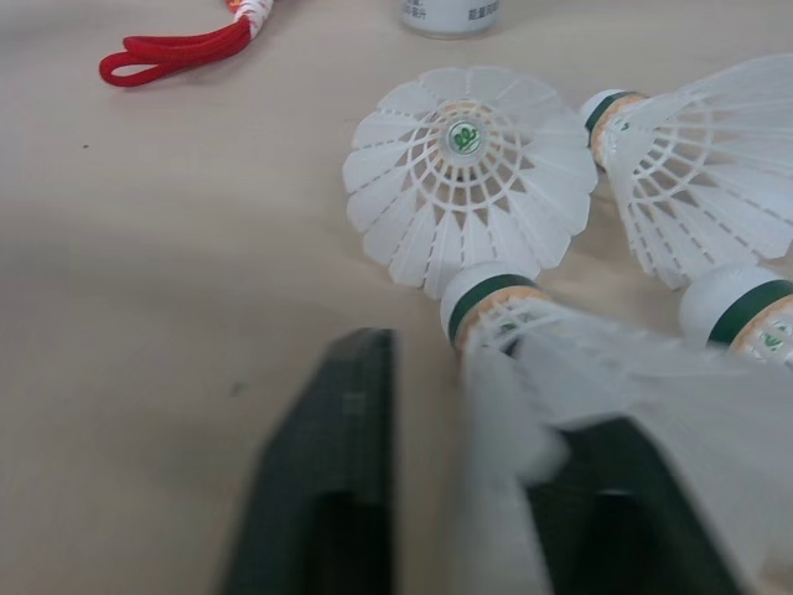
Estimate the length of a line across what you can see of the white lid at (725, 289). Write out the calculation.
Real size: about 2.1 cm
Opposite edges: (682, 328), (751, 267)
Apparent size = sqrt((751 - 682)^2 + (328 - 267)^2) = 92 px
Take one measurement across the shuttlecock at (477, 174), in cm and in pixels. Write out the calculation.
Real size: about 7.6 cm
Opposite edges: (349, 203), (586, 150)
Apparent size = sqrt((586 - 349)^2 + (203 - 150)^2) = 243 px
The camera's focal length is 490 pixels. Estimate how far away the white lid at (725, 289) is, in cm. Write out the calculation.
Distance = focal length * real size / apparent size = 490 * 2.1 / 92 = 11.2 cm
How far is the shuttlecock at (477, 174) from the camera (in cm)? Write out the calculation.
Distance = focal length * real size / apparent size = 490 * 7.6 / 243 = 15.3 cm
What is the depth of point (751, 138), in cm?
13.8
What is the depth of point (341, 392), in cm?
6.8
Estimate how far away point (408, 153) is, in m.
0.151
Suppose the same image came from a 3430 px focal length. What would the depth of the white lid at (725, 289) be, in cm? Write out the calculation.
Distance = focal length * real size / apparent size = 3430 * 2.1 / 92 = 78.3 cm
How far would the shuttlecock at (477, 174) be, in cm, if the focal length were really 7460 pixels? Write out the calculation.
Distance = focal length * real size / apparent size = 7460 * 7.6 / 243 = 233.3 cm
